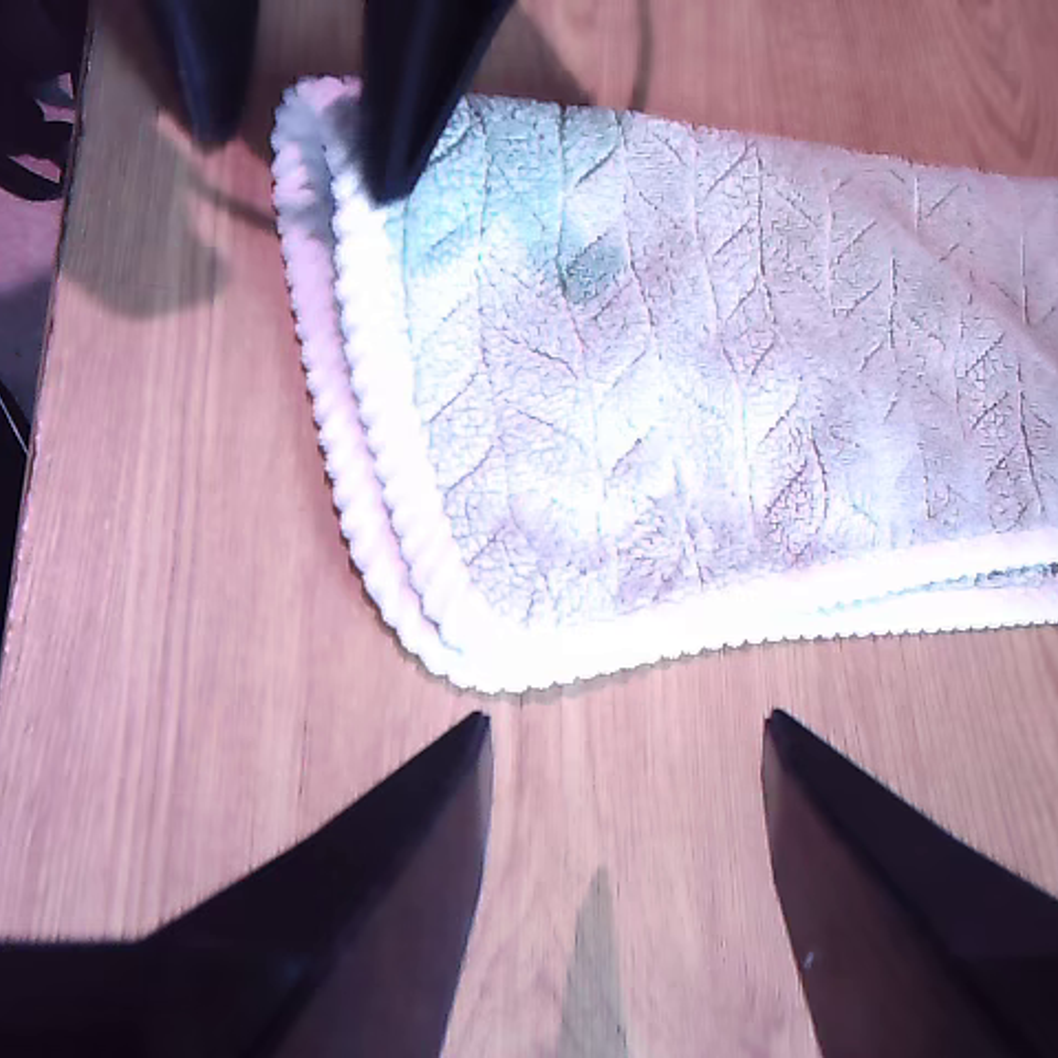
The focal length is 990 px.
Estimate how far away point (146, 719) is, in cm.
17.6
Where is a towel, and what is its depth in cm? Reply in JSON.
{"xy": [668, 386], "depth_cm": 23.9}
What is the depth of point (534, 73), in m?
0.26
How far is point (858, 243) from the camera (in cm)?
27.6
